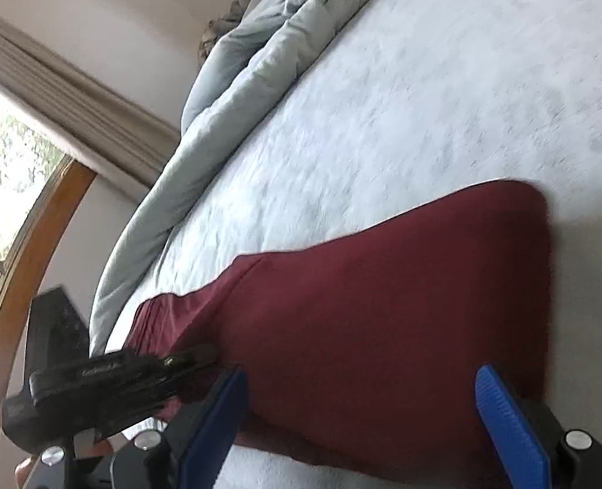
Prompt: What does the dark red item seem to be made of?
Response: It seems to be made of soft fabric.

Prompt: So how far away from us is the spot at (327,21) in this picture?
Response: 85.7 cm

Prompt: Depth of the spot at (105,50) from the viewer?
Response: 157.7 cm

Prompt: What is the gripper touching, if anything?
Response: The gripper's jaws are open around a dark red piece of cloth, and it's not clear whether they're touching it.

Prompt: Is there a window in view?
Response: Yes, part of a window with a wooden frame is visible at the left.

